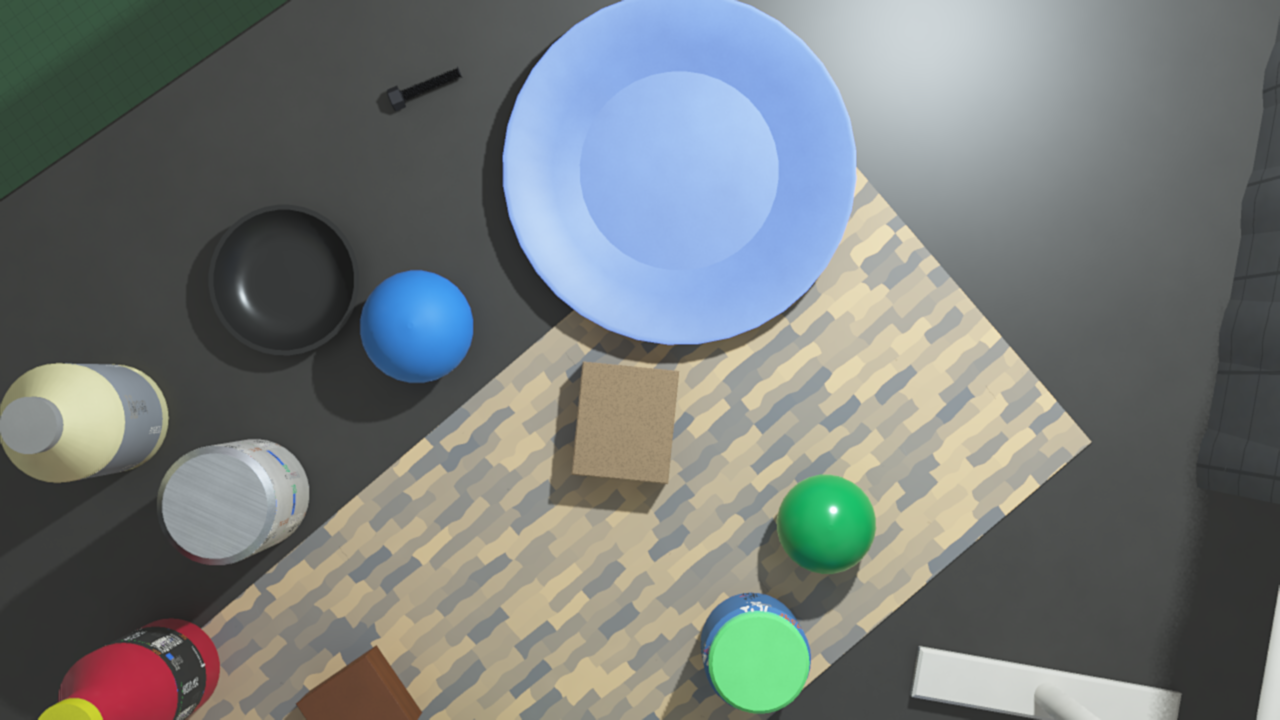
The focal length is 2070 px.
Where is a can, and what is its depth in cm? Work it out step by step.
Position in the image: (232, 500)
Edge pixels: (221, 444), (244, 558)
Size in the image = sqrt((244 - 221)**2 + (558 - 444)**2) = 116 px
Real size ~ 6.4 cm
Depth = focal length * real size / size in the image = 2070 * 6.4 / 116 = 114.2 cm
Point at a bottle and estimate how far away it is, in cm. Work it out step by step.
Position in the image: (82, 421)
Edge pixels: (84, 364), (84, 478)
Size in the image = 478 - 364 = 114 px
Real size ~ 6.2 cm
Depth = focal length * real size / size in the image = 2070 * 6.2 / 114 = 112.6 cm
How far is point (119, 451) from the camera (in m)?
1.161
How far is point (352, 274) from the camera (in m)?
1.245
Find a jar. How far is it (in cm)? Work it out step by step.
Position in the image: (755, 653)
Edge pixels: (707, 676), (801, 629)
Size in the image = sqrt((801 - 707)**2 + (676 - 629)**2) = 105 px
Real size ~ 5.9 cm
Depth = focal length * real size / size in the image = 2070 * 5.9 / 105 = 116.3 cm
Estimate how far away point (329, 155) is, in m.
1.263
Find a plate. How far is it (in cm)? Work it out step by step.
Position in the image: (679, 168)
Edge pixels: (503, 172), (855, 172)
Size in the image = 855 - 503 = 352 px
Real size ~ 21.1 cm
Depth = focal length * real size / size in the image = 2070 * 21.1 / 352 = 124.1 cm
